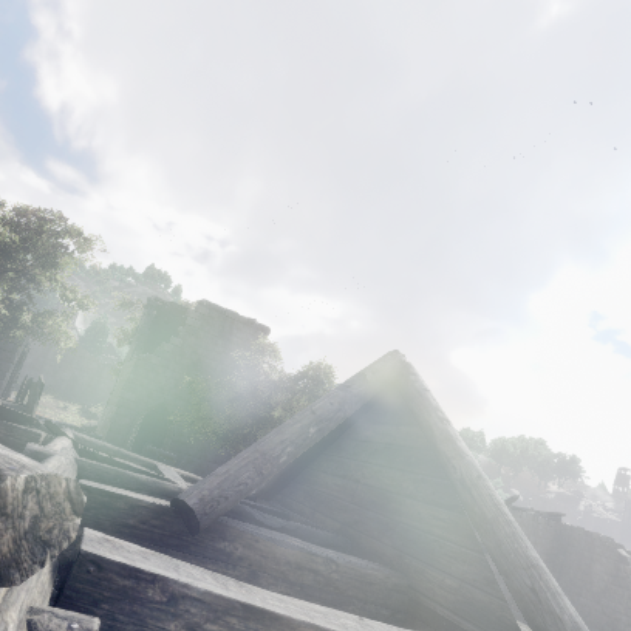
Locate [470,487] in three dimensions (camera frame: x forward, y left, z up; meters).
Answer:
(5.55, -1.83, -2.05)

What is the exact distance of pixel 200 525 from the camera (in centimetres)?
479

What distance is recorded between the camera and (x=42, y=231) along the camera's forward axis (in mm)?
17750

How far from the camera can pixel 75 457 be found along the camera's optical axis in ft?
20.5

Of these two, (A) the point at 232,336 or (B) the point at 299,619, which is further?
(A) the point at 232,336

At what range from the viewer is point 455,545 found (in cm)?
551

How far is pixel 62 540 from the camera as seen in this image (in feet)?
6.40

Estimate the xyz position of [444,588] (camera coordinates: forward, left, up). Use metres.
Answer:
(5.33, -1.49, -3.16)

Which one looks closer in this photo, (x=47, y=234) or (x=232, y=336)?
(x=47, y=234)

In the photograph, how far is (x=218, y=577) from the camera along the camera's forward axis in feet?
9.72

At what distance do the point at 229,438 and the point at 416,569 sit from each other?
14.2 m

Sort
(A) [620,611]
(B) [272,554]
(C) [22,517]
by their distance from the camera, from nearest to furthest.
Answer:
(C) [22,517], (B) [272,554], (A) [620,611]

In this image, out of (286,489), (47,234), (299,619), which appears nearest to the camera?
(299,619)

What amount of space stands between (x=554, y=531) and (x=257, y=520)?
2829 centimetres

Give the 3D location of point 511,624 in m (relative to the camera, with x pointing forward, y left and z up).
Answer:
(4.40, -1.89, -2.99)

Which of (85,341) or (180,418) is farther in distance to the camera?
(85,341)

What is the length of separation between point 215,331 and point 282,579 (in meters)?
21.8

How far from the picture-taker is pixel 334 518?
8184mm

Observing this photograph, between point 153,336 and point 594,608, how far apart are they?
29.6m

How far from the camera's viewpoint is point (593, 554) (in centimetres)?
2662

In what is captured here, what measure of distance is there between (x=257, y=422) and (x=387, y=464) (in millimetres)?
11960

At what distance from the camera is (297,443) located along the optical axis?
6.03 meters

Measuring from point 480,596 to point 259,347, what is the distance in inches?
621
